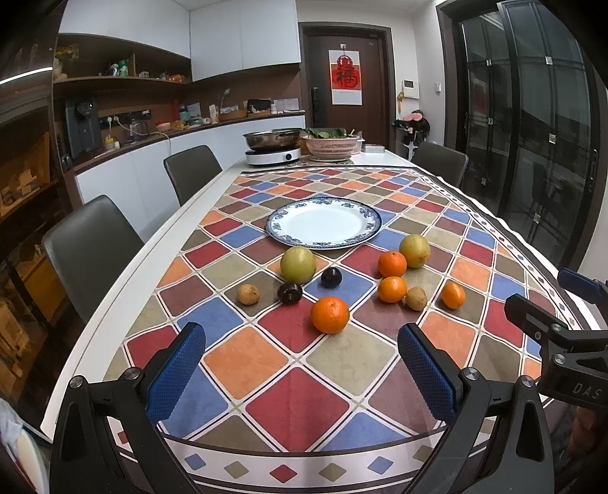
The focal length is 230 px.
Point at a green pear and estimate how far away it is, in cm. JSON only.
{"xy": [298, 264], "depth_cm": 29.2}
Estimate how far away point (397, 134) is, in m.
2.08
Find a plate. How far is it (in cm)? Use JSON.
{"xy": [323, 224], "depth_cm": 44.2}
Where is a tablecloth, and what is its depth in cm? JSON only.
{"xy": [243, 365], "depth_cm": 21.2}
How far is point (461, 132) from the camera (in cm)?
145.6
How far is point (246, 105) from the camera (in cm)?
191.9
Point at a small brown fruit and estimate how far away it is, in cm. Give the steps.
Location: (248, 294)
Edges: (236, 294), (260, 294)
Size in the image = 260 − 236 = 24 px
Physical size ≈ 3.0 cm
Distance from the camera = focal length × physical size ÷ size in the image = 230 × 3.0 ÷ 24 = 28.8 cm
